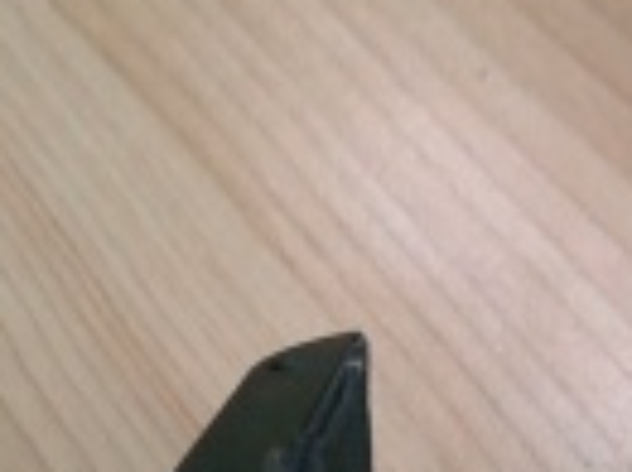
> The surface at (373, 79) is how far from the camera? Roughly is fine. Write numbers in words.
Twenty centimetres
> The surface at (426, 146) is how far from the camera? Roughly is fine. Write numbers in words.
Nineteen centimetres
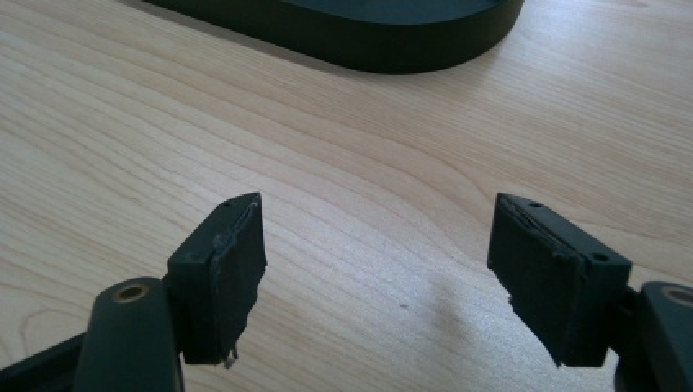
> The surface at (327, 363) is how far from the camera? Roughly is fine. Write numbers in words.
Twelve centimetres
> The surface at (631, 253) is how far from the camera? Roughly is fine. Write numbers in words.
Fourteen centimetres
